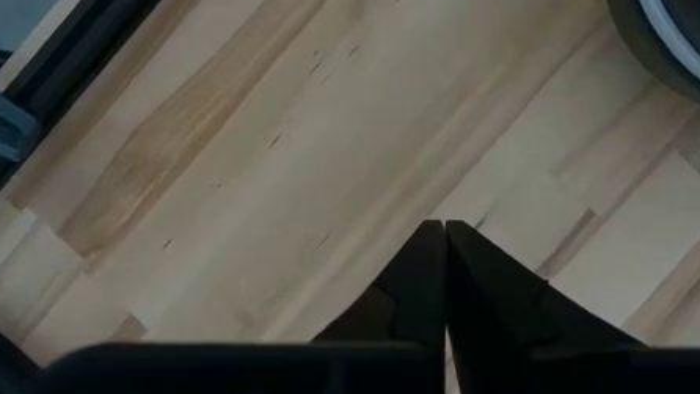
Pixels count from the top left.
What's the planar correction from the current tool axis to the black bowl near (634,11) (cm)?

right by 7.5; up by 4.4

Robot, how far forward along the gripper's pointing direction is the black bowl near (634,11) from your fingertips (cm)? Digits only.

10.0

